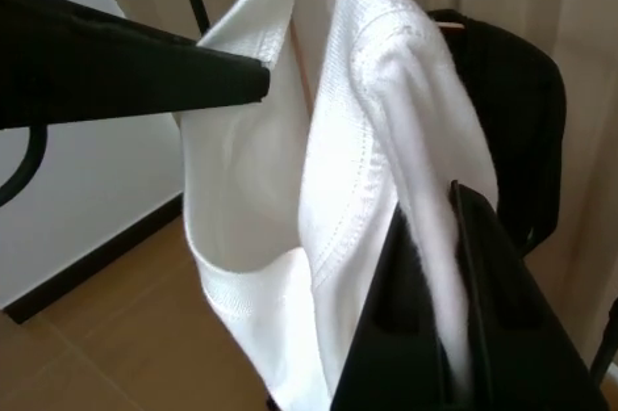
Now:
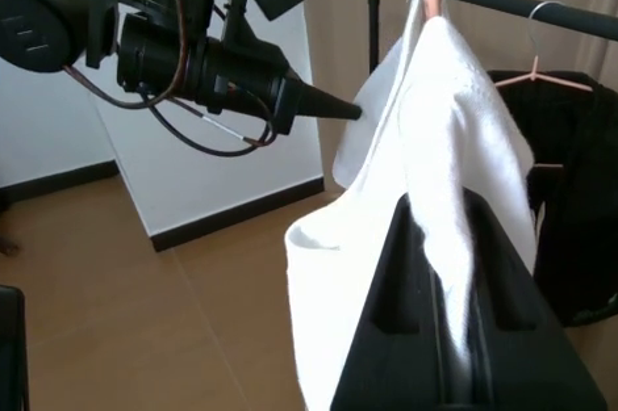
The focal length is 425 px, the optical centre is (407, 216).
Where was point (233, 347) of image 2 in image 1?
[152, 400]
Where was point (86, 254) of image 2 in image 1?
out of view
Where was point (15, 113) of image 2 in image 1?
out of view
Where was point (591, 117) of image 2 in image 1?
[467, 57]
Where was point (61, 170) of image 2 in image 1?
out of view
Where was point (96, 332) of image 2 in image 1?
out of view
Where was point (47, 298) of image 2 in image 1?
out of view
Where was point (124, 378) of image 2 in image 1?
out of view
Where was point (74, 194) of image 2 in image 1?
out of view
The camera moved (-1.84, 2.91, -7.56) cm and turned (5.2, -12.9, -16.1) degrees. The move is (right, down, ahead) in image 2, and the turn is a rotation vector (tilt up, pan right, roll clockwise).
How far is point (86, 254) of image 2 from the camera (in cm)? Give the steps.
Same point in image 1: out of view, so can't triangulate
Depth ≈ 176.3 cm
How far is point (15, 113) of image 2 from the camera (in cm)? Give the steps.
Same point in image 1: out of view, so can't triangulate
Depth ≈ 180.7 cm
